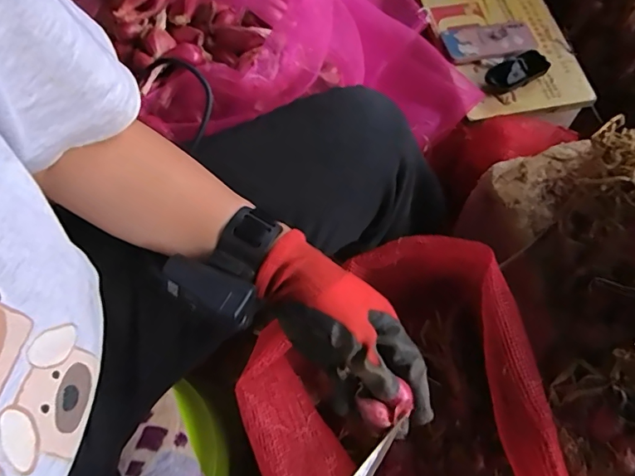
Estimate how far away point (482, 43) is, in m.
0.85
